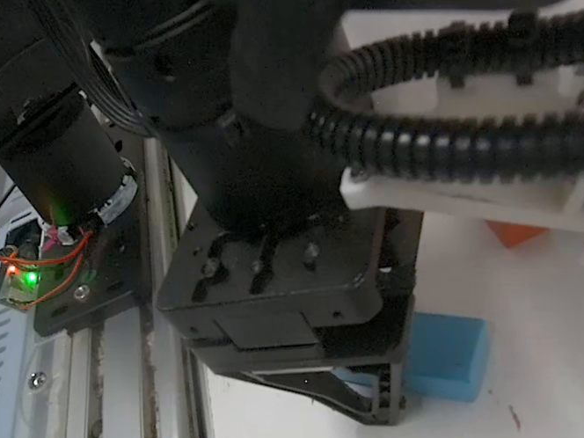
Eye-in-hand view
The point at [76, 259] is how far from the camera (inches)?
Roughly 13.6 in.

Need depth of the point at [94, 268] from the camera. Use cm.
Roughly 34.1 cm.

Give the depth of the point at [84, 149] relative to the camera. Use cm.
Roughly 36.0 cm.

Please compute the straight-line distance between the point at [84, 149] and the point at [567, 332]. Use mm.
Roughly 276 mm.

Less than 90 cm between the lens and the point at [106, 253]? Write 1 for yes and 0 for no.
1

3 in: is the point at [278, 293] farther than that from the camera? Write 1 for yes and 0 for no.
1

